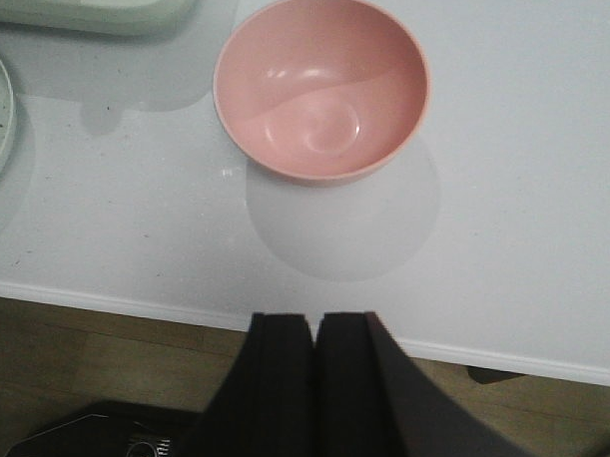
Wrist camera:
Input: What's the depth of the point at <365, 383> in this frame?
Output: 8.7cm
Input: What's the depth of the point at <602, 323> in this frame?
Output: 31.0cm
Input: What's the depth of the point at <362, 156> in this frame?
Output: 33.8cm
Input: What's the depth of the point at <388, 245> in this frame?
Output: 33.0cm
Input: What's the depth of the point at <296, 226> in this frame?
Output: 33.6cm
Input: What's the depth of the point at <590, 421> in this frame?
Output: 98.8cm
